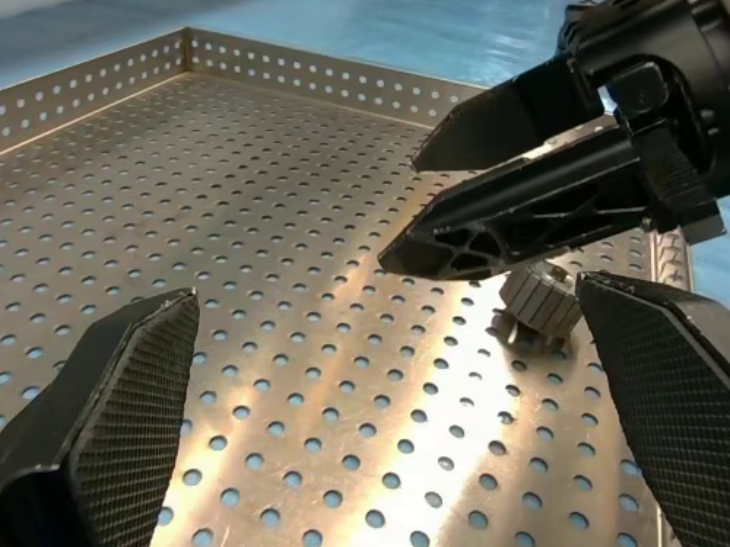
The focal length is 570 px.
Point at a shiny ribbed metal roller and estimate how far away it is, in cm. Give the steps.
Pixel: (539, 296)
Opposite edges: (527, 326), (560, 267)
Apparent span = sqrt((560 - 527)^2 + (326 - 267)^2) = 68 px
True span ≈ 2.9 cm
Depth = focal length * true span / apparent span = 570 * 2.9 / 68 = 24.3 cm
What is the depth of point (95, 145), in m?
0.37
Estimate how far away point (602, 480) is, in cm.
20.3
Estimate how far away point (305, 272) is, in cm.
28.4
